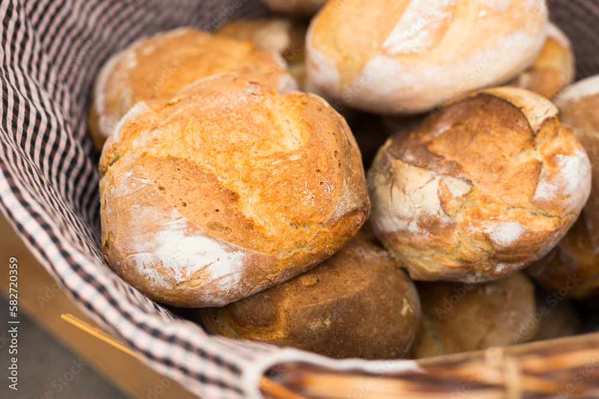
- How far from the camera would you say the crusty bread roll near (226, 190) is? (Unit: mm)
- 269mm
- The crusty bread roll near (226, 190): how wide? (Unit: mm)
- 120mm
